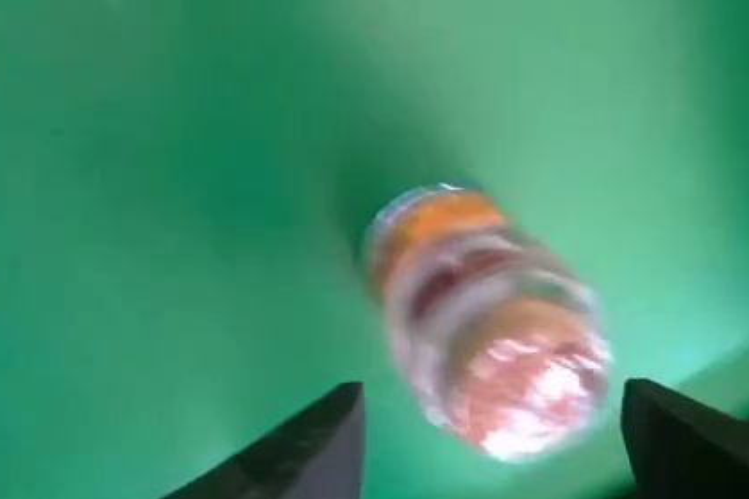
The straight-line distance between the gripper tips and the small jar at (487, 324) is 18 millimetres.
